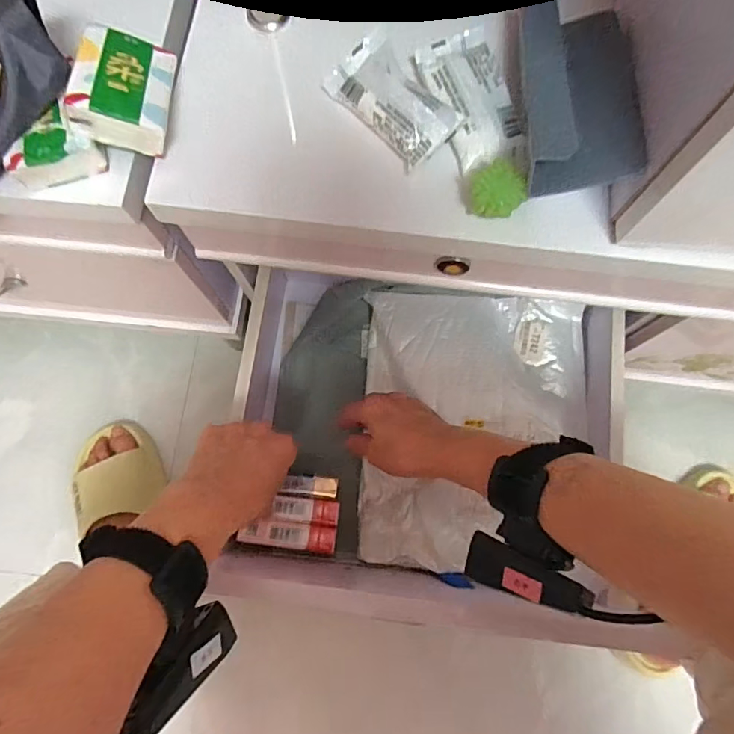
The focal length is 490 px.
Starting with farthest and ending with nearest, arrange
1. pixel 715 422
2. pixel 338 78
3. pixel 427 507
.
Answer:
pixel 715 422 → pixel 427 507 → pixel 338 78

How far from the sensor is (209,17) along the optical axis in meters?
0.351

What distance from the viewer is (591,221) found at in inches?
12.32

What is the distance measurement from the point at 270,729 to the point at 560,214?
0.638 m

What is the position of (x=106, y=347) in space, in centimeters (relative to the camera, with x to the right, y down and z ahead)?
(-36.3, -2.7, 68.1)

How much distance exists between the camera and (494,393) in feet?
1.553

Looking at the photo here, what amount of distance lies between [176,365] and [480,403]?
16.73 inches

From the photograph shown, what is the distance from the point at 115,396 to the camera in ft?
2.191

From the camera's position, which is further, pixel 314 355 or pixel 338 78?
pixel 314 355

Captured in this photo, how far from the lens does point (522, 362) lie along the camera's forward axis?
0.487 metres

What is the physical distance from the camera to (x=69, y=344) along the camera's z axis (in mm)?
685

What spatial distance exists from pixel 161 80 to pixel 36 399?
1.753 feet

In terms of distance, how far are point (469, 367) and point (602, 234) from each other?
0.196 m

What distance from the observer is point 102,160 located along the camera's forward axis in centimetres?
31.6

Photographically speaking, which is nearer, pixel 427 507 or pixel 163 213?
pixel 163 213

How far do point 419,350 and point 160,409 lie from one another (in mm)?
385

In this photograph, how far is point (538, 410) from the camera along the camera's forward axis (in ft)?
1.544

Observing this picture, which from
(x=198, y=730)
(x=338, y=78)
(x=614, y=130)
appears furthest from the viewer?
(x=198, y=730)

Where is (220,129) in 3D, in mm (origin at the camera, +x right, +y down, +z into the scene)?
(-101, -163, 336)

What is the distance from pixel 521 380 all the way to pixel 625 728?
42.5 centimetres

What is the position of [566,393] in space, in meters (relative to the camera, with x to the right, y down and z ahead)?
(0.200, 0.027, 0.489)

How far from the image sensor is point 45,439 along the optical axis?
0.659 metres

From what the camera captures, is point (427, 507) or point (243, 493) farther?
point (427, 507)
